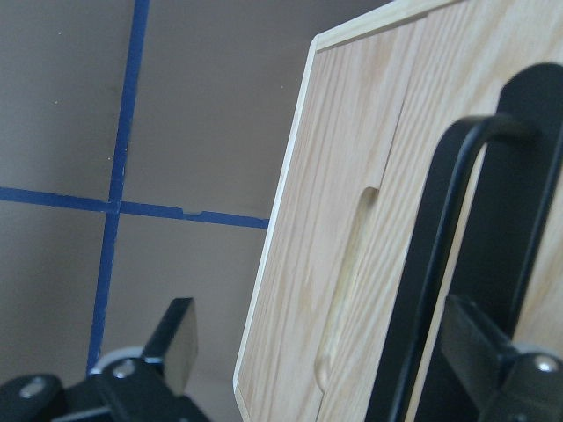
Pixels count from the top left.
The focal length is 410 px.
Depth of the spot at pixel x=225, y=353 from the viewer in mm?
387 mm
If you measured straight from the spot at pixel x=76, y=88 to the spot at pixel x=225, y=353 with a ruler, what would you get in mm?
259 mm
Depth of the spot at pixel x=450, y=30 from the viewer in mm?
183 mm
